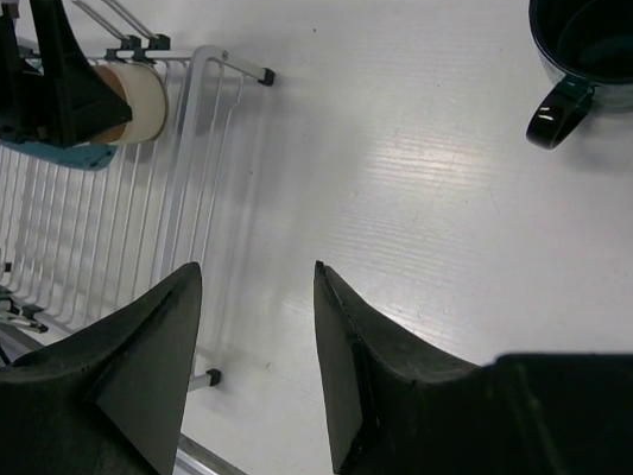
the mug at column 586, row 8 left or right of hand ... right
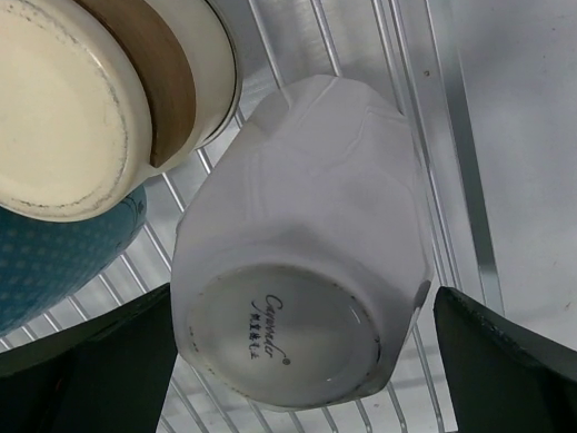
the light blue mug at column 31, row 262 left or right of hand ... left
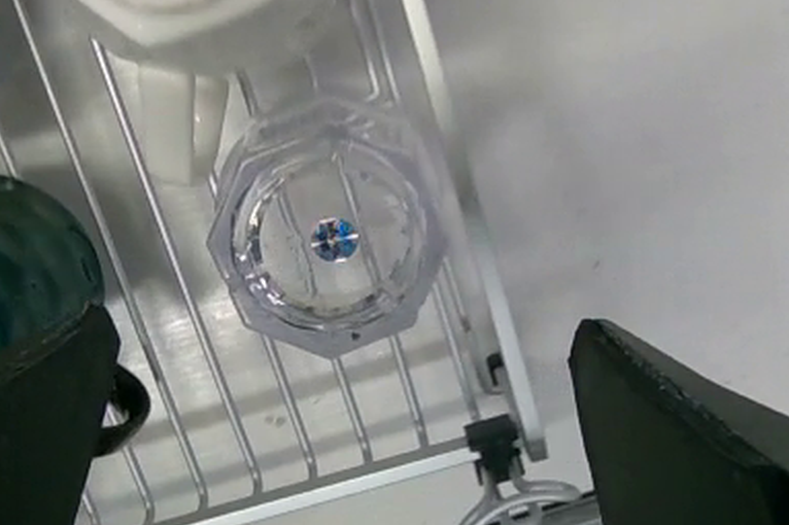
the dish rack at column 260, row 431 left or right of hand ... left
